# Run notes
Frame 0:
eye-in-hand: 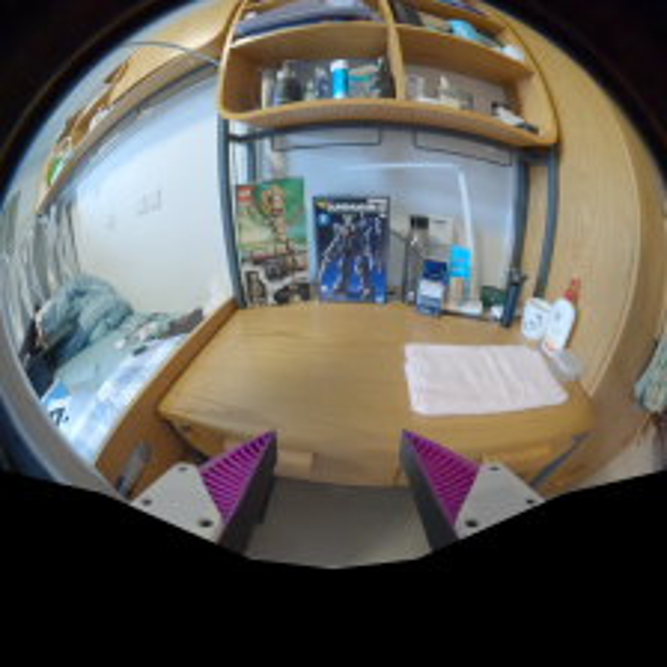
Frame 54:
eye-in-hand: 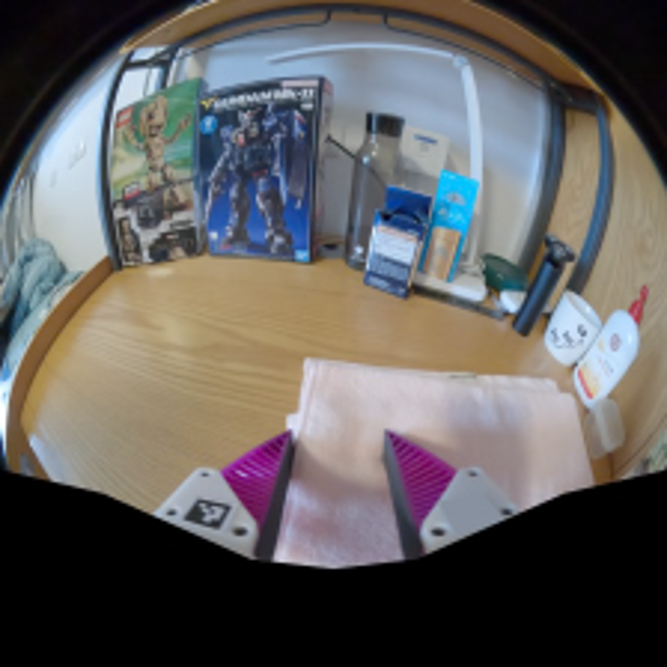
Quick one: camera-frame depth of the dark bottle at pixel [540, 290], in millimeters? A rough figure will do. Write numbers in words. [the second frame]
Two hundred eighty millimetres.

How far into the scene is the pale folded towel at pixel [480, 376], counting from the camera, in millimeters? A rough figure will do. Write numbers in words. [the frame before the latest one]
Four hundred fifty-two millimetres.

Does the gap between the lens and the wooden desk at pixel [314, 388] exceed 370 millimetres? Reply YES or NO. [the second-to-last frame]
YES.

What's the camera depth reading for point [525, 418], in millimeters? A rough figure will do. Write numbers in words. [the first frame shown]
Three hundred fifty millimetres.

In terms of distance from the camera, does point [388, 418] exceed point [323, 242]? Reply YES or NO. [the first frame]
NO.

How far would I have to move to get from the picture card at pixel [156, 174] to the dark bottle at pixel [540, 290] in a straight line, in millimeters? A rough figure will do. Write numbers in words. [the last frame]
Six hundred forty-five millimetres.

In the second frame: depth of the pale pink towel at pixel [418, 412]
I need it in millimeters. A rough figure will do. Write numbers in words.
Two hundred twenty-four millimetres.

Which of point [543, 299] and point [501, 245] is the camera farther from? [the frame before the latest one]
Point [501, 245].

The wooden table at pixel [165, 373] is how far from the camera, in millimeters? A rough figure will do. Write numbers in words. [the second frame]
Two hundred thirty-four millimetres.

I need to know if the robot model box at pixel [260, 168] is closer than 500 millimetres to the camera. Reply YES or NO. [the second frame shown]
YES.

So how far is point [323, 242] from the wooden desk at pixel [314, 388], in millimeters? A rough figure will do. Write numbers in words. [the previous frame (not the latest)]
Three hundred ninety-four millimetres.

